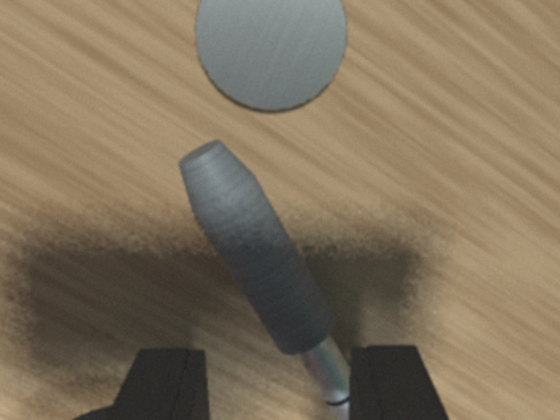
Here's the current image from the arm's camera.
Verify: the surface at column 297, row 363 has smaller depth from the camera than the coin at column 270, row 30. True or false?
false
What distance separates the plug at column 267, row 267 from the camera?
0.088m
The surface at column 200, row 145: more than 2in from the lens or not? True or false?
true
